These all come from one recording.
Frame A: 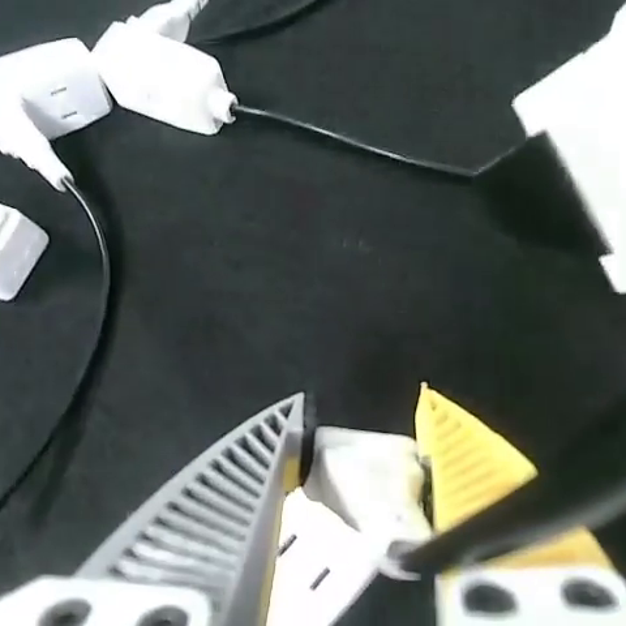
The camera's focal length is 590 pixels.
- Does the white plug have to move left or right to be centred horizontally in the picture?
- right
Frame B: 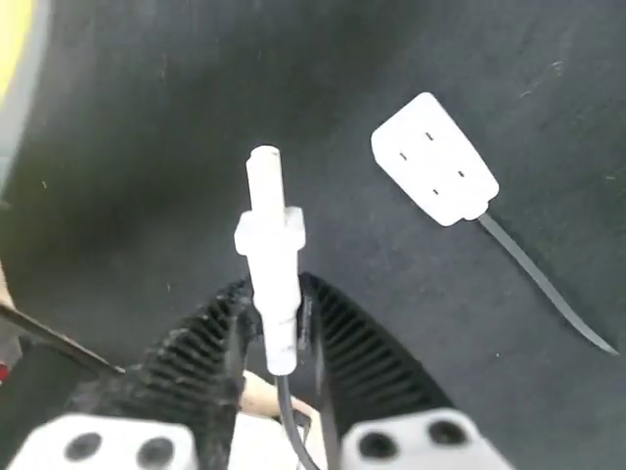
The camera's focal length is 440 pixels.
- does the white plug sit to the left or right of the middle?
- right
